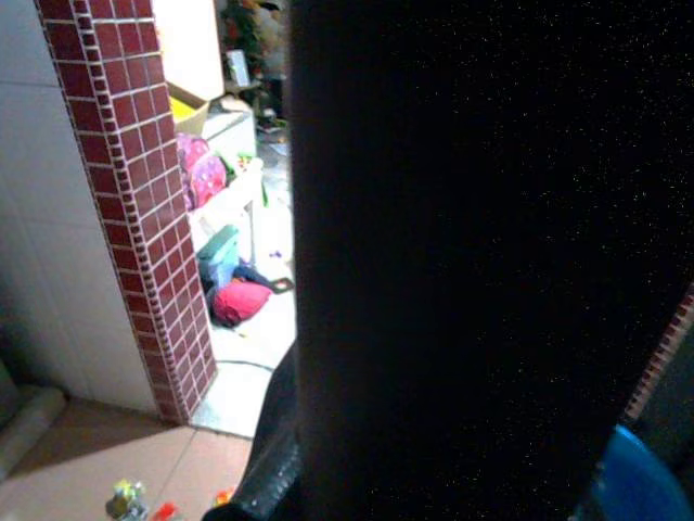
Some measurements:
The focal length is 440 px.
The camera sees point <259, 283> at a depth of 137.3 centimetres.
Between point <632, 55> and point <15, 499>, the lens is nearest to point <632, 55>.
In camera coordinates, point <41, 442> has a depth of 92.8 centimetres.
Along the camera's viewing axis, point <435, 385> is 6.5 centimetres out.
